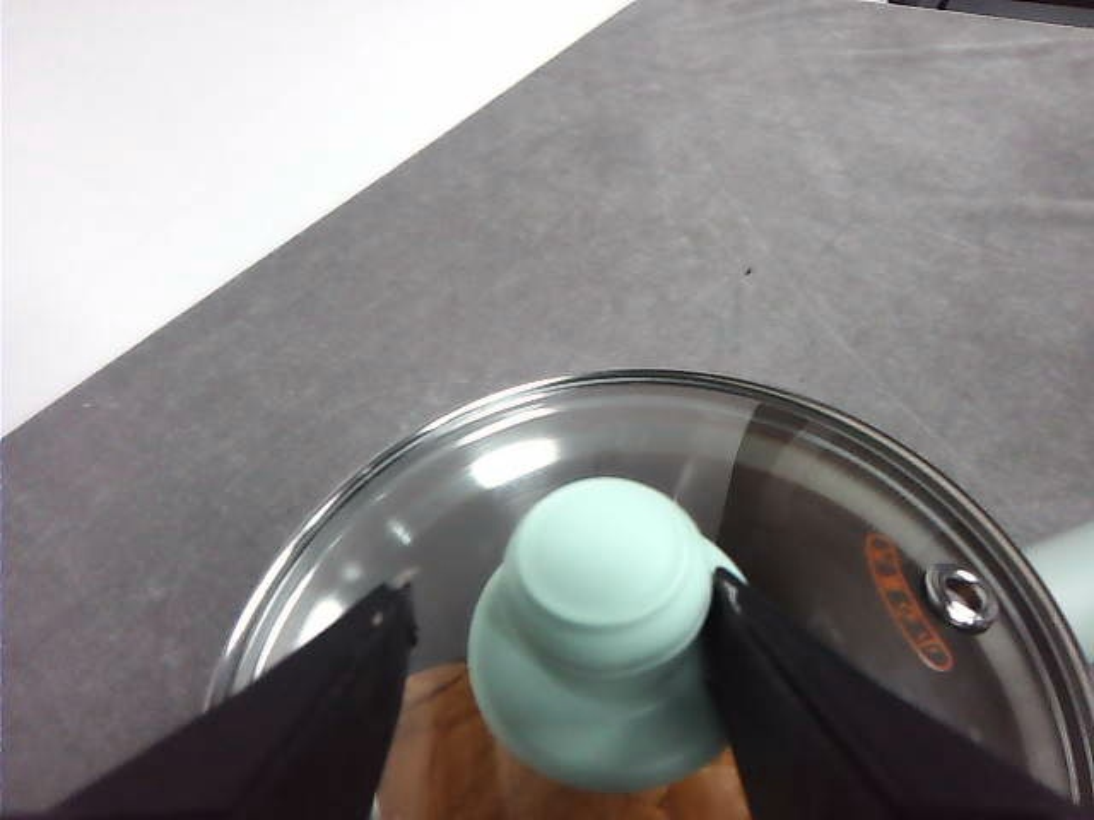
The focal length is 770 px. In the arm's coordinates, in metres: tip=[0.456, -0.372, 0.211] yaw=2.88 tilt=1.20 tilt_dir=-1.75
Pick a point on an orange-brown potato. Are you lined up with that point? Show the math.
Orange-brown potato: at (448, 752)
Going straight down, the gripper lands at: (566, 597)
Gap right in the picture ≈ -0.027 m
Gap up in the picture ≈ -0.009 m
Picture right, in the arm's axes = (cos(yaw), sin(yaw)) = (cos(2.88), sin(2.88)) = (-0.966, 0.259)
Picture up, in the arm's axes = (-sin(yaw), cos(yaw)) = (-0.259, -0.966)
Move = gap right × picture right + gap up × picture up = -0.027 × (-0.966, 0.259) + (-0.009) × (-0.259, -0.966) = (0.028, 0.002) m
Goal = tip + move = (0.456, -0.372) + (0.028, 0.002) = (0.484, -0.370) m
Distance to move = √(0.028² + 0.002²) = 0.028 m
Lined up (within 0.02 m)? 0.028 ≥ 0.02, so no
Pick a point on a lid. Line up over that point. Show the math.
Lid: at (821, 515)
Going straight down, the gripper lands at: (566, 597)
Gap right in the picture ≈ 0.050 m
Gap up in the picture ≈ 0.039 m
Picture right, in the arm's axes = (cos(yaw), sin(yaw)) = (cos(2.88), sin(2.88)) = (-0.966, 0.259)
Picture up, in the arm's axes = (-sin(yaw), cos(yaw)) = (-0.259, -0.966)
Move = gap right × picture right + gap up × picture up = 0.050 × (-0.966, 0.259) + 0.039 × (-0.259, -0.966) = (-0.058, -0.025) m
Goal = tip + move = (0.456, -0.372) + (-0.058, -0.025) = (0.398, -0.397) m
Distance to move = √((-0.058)² + (-0.025)²) = 0.063 m
Already lined up (within 0.02 m)? 0.063 ≥ 0.02, so no
